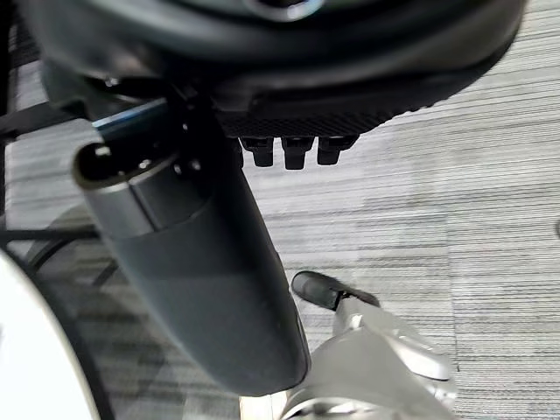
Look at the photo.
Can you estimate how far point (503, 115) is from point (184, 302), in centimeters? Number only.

74.8

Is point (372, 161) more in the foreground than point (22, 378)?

no

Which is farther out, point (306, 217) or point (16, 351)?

point (306, 217)

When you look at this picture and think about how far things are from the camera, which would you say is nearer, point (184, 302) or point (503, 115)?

point (184, 302)

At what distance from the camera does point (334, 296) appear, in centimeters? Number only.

58.9

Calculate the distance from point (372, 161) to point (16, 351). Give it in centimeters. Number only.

70.2

